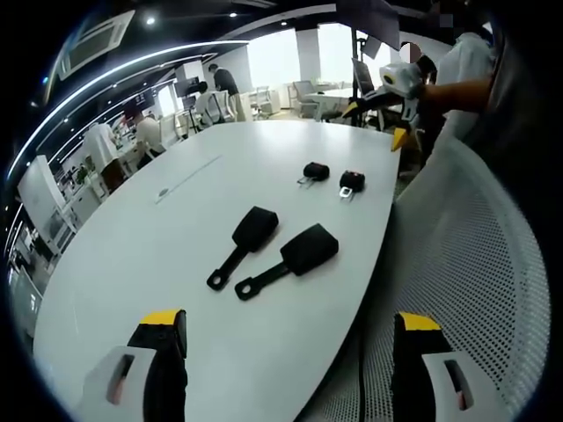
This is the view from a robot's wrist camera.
Range to the point at (316, 73), in centimetres? Roughly is fine. Spell it out. -> Three hundred ten centimetres
Depth order question: does the point at (299, 222) come after the point at (251, 106) going away from the camera? (yes/no) -> No
What depth would a depth sensor at the camera report for the point at (147, 167), in centimetres? Roughly is fine. Spell it out. -> Sixty-eight centimetres
Which object lies further away from the lens, the point at (375, 322) or the point at (207, 270)? -> The point at (207, 270)
